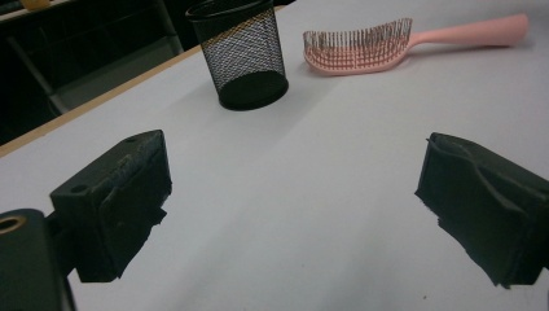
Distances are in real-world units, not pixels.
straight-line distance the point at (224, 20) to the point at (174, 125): 126 mm
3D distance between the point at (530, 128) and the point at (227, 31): 251 mm
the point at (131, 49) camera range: 1653 mm
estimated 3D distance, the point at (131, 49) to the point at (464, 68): 1800 mm
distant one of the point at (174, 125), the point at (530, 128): the point at (174, 125)
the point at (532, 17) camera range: 347 mm
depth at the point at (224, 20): 245 mm
